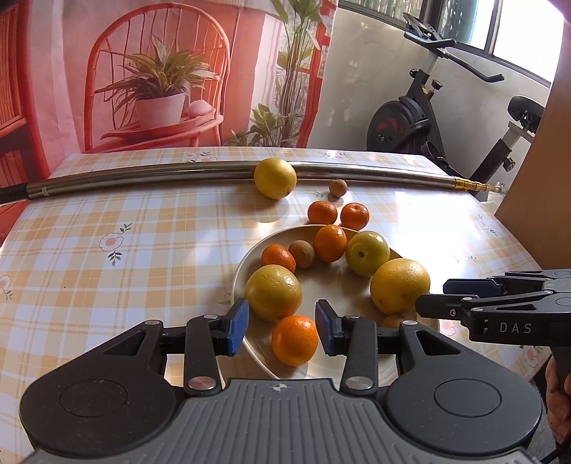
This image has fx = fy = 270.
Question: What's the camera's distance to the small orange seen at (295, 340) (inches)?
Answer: 7.1 inches

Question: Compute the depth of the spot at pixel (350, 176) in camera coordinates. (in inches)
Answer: 17.1 inches

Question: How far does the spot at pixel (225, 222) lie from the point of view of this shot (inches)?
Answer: 12.7 inches

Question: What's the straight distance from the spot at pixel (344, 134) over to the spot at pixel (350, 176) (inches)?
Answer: 50.5 inches

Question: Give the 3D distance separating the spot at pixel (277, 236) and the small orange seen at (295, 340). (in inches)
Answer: 4.9 inches

